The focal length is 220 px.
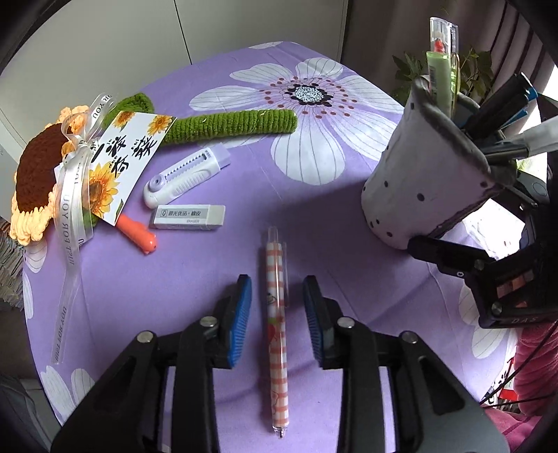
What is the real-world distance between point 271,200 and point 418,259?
109 millimetres

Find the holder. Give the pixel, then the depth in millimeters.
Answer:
(419, 167), 78 millimeters

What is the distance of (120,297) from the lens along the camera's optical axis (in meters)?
0.124

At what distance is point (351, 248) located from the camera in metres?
0.138

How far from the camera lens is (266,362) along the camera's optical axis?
0.110 metres

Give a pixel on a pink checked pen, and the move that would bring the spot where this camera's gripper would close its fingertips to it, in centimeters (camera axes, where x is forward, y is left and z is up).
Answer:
(277, 331), offset (-1.9, 0.1, -2.4)

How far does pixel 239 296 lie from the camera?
0.326 ft

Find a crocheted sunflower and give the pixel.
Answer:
(38, 174)

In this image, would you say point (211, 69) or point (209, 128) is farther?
point (211, 69)

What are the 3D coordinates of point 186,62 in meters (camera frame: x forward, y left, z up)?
(0.392, 0.243, 0.427)

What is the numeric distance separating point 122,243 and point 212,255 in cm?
8.6

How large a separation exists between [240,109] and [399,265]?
0.676 ft

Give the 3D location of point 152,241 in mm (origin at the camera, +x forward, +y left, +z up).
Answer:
(134, 91, -10)

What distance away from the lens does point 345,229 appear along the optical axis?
0.144 m

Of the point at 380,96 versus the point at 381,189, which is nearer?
the point at 381,189

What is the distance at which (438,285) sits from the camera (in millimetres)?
123

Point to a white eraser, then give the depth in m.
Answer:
(188, 216), 0.139 m

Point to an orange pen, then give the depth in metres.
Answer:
(138, 235), 0.133 metres

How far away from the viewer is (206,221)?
0.138 metres

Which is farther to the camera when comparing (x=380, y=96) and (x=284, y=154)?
(x=380, y=96)

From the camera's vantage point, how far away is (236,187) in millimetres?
159

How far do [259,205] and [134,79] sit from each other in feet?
1.744

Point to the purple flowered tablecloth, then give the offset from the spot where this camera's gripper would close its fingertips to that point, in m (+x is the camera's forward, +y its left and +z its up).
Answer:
(331, 216), offset (0.017, -0.037, 0.043)
